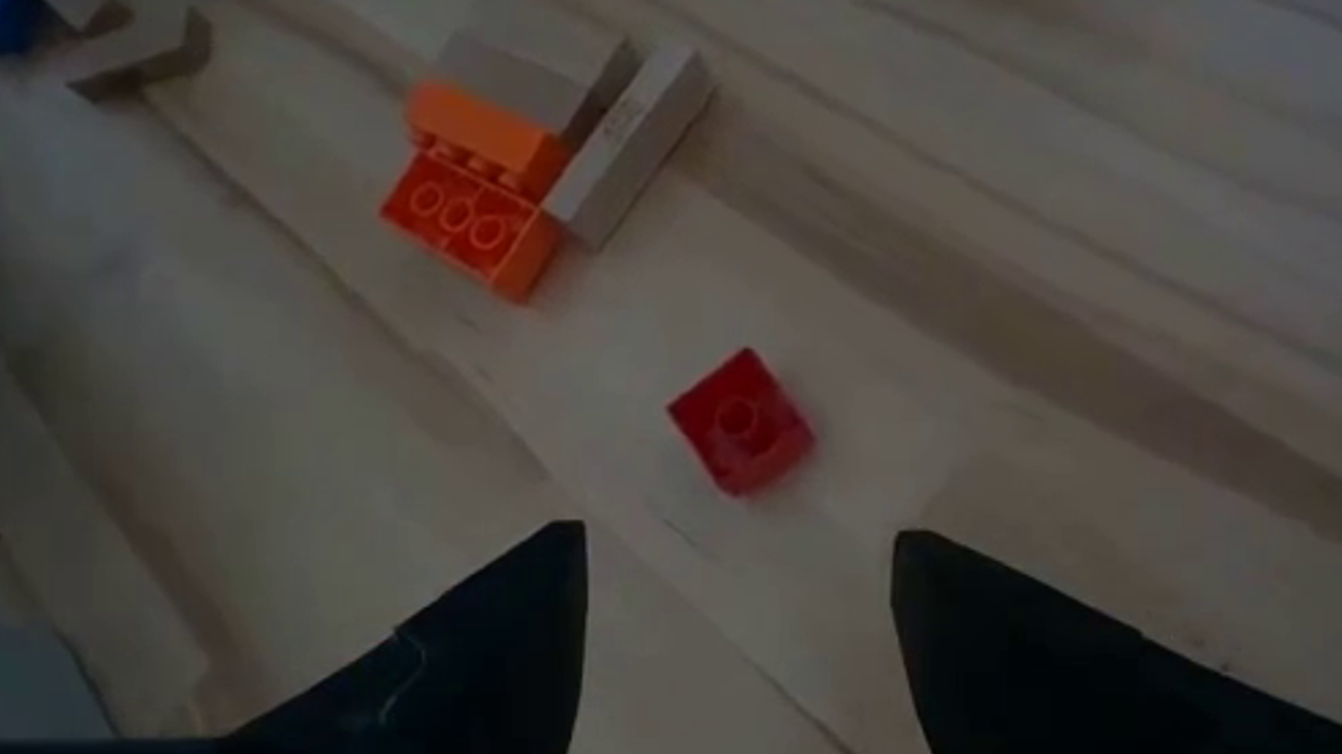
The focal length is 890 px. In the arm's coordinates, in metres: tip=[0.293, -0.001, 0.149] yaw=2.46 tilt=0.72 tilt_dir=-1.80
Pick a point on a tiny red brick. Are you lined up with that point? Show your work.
Tiny red brick: at (733, 415)
Spot straight below the gripper: (907, 613)
Error right in the image: about -0.045 m
Error up in the image: about 0.057 m
Image right, in the arm's axes = (cos(yaw), sin(yaw)) = (cos(2.46), sin(2.46)) = (-0.777, 0.630)
Image up, in the arm's axes = (-sin(yaw), cos(yaw)) = (-0.630, -0.777)
Move = error right * image right + error up * image up = -0.045 * (-0.777, 0.630) + 0.057 * (-0.630, -0.777) = (-0.001, -0.073) m
New position = tip + move = (0.293, -0.001) + (-0.001, -0.073) = (0.292, -0.074) m
Length of the move = sqrt((-0.001)^2 + (-0.073)^2) = 0.073 m
Lined up (within 0.02 m)? 0.073 >= 0.02, so no
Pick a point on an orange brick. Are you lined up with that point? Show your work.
Orange brick: at (455, 118)
Spot straight below the gripper: (907, 613)
Error right in the image: about -0.145 m
Error up in the image: about 0.177 m
Image right, in the arm's axes = (cos(yaw), sin(yaw)) = (cos(2.46), sin(2.46)) = (-0.777, 0.630)
Image up, in the arm's axes = (-sin(yaw), cos(yaw)) = (-0.630, -0.777)
Move = error right * image right + error up * image up = -0.145 * (-0.777, 0.630) + 0.177 * (-0.630, -0.777) = (0.001, -0.229) m
New position = tip + move = (0.293, -0.001) + (0.001, -0.229) = (0.294, -0.230) m
Length of the move = sqrt(0.001^2 + (-0.229)^2) = 0.229 m
Lined up (within 0.02 m)? 0.229 >= 0.02, so no
